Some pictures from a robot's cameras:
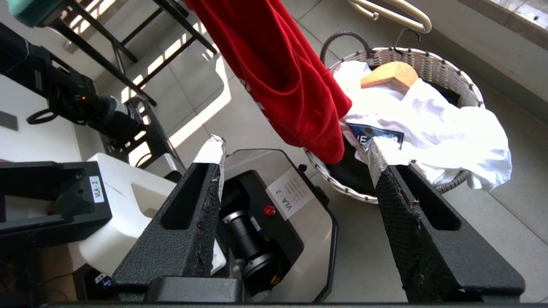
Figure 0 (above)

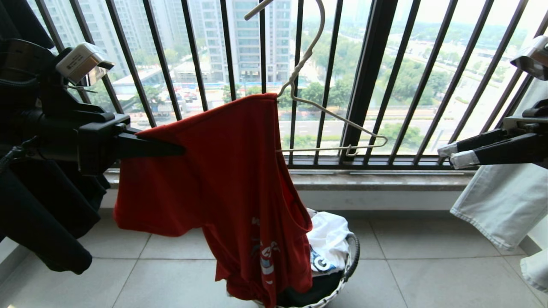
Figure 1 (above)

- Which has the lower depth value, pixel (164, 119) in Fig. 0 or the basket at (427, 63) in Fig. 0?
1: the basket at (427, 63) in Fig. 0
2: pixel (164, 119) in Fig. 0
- 1
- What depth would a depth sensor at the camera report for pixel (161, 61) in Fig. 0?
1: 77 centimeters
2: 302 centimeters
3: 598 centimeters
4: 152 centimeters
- 4
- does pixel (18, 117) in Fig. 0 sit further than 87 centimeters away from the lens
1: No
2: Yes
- 2
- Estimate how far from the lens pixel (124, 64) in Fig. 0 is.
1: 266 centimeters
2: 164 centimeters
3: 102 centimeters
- 2
